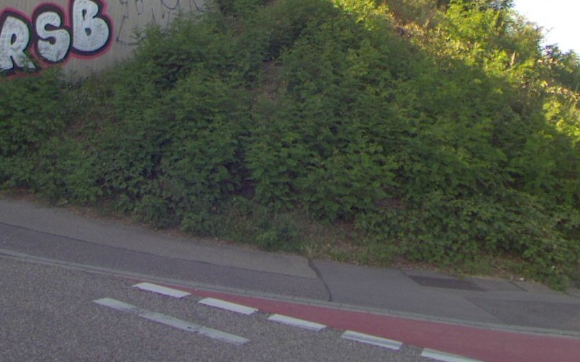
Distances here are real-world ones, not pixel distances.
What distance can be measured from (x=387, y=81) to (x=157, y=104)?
437cm

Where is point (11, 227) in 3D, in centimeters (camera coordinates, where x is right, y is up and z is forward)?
(-362, -59, 863)

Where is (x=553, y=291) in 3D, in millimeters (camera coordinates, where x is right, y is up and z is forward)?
(3402, -1382, 9522)

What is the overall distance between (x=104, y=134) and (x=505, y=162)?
23.5 feet

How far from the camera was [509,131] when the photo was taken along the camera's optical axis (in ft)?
41.6

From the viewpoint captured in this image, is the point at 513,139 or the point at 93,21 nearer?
the point at 513,139

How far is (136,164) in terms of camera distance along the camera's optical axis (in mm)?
10686

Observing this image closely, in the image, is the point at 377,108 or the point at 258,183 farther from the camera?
the point at 377,108

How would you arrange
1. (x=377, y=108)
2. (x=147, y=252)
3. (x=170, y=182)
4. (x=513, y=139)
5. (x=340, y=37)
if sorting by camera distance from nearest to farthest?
1. (x=147, y=252)
2. (x=170, y=182)
3. (x=377, y=108)
4. (x=513, y=139)
5. (x=340, y=37)

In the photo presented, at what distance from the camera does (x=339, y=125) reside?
11.1 m

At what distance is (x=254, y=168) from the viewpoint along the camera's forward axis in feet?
33.4

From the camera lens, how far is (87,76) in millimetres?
14969

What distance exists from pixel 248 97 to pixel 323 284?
15.6 ft

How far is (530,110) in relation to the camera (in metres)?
14.8

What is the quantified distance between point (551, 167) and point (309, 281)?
528 cm

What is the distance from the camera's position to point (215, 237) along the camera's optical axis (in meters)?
9.65

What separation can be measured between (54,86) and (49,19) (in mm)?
1370

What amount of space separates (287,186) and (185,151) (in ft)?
5.56

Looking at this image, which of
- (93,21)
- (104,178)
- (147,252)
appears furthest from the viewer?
(93,21)

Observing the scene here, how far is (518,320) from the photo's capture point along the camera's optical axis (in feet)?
25.8

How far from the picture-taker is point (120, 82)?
14197mm

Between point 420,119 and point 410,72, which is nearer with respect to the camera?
point 420,119

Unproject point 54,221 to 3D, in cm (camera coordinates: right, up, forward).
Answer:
(-330, -55, 932)
